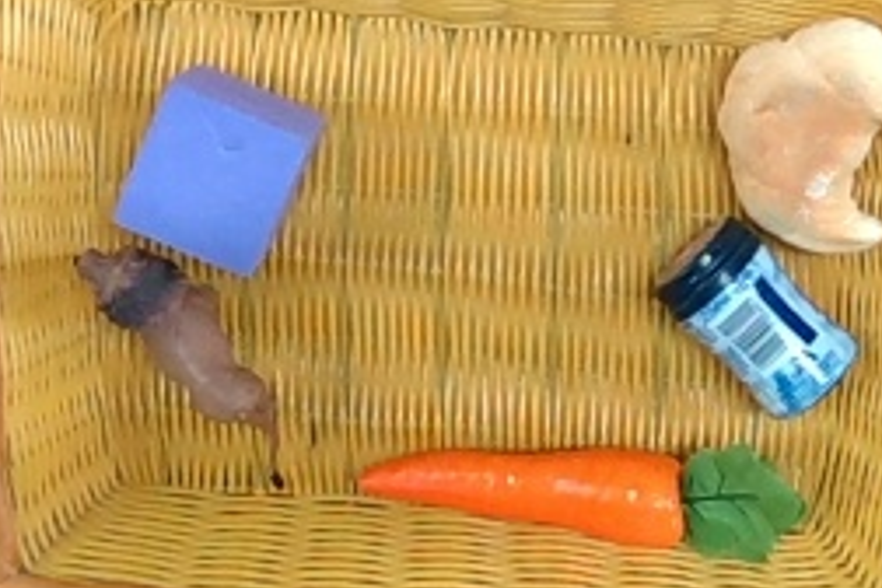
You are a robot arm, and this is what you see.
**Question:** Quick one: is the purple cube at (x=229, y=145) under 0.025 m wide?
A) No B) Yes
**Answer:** A) No

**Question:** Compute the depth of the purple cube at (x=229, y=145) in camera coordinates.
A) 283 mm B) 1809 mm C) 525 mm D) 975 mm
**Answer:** C) 525 mm

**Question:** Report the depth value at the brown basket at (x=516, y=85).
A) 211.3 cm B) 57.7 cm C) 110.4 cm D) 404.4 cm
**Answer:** B) 57.7 cm

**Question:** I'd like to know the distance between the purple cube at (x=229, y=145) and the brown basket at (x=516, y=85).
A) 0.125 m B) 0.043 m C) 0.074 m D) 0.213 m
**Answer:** A) 0.125 m

